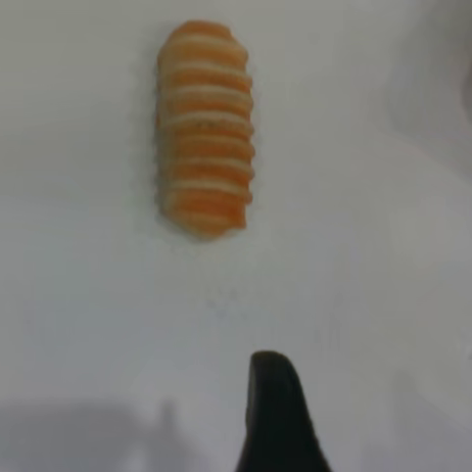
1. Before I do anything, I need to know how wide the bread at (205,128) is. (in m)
0.059
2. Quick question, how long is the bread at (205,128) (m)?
0.138
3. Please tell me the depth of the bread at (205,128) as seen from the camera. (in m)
0.375
